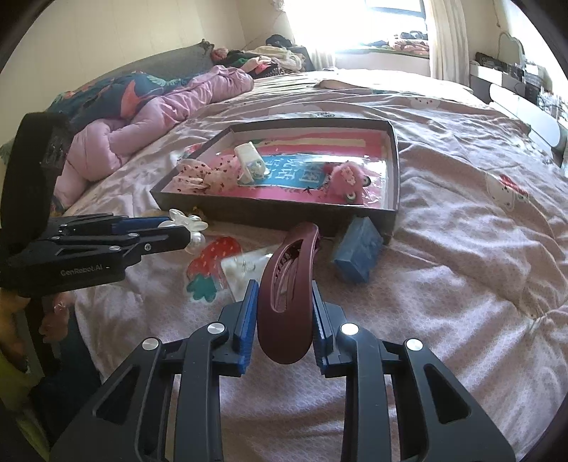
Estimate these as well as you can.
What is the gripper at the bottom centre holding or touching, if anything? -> A shiny maroon oval object
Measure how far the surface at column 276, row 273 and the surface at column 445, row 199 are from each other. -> 20 cm
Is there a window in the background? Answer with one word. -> Yes
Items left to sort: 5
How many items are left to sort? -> There are 5 items left to sort.
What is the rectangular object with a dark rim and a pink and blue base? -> It is a shallow tray with a few small items in it.
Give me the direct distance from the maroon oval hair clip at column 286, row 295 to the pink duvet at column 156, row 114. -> 92 cm
